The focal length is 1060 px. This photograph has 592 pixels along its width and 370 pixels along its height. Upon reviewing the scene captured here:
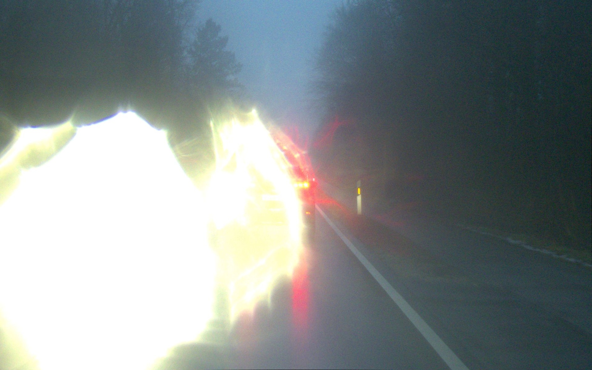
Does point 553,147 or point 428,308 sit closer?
point 428,308

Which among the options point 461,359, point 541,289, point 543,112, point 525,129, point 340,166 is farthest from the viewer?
point 543,112

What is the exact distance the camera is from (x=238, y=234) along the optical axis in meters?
21.5

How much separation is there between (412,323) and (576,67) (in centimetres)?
2254

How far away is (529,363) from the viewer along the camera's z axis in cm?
828

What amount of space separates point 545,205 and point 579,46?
518 cm

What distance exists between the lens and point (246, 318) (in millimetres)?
21466

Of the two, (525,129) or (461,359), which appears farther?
(525,129)

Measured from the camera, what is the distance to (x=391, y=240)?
886 inches

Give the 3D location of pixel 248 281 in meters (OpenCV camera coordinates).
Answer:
(-0.93, 2.03, 21.43)

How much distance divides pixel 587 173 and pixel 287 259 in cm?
1174

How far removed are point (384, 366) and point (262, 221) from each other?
13.6 m

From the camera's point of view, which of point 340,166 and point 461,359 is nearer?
point 461,359

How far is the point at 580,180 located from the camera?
2955 centimetres

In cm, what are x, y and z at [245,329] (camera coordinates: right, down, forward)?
(-98, 299, 2143)

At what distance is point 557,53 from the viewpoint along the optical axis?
3167 centimetres

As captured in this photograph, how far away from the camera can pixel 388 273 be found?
1471cm

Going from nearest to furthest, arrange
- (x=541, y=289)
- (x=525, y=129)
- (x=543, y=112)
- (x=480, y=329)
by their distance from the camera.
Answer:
(x=480, y=329) < (x=541, y=289) < (x=525, y=129) < (x=543, y=112)

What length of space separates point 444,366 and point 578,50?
81.5 feet

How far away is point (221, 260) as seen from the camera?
70.4 ft

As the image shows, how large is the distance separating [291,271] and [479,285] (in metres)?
7.99

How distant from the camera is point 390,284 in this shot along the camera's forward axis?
1371 centimetres

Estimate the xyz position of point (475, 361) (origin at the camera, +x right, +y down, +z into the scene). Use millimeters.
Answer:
(1331, 1311, 7735)
